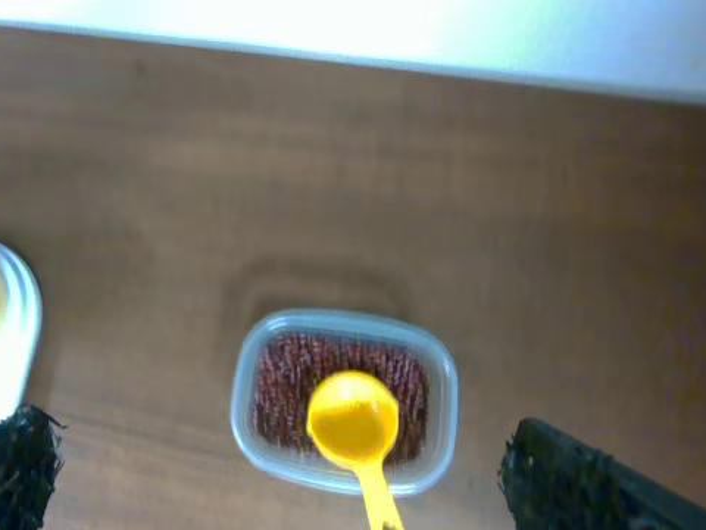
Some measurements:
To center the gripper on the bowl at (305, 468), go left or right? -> Right, judging by the image.
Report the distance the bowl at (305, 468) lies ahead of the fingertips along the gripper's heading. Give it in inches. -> Looks like 6.9 in.
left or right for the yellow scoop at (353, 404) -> Looks like right.
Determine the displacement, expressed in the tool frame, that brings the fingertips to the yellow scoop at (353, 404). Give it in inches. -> It's 1.9 in right, 6.6 in down and 8.0 in forward.
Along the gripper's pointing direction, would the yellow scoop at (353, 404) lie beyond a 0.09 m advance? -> Yes
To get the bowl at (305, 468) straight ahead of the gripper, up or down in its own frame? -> For pointing at the bowl at (305, 468), the required vertical shift in gripper coordinates is down.
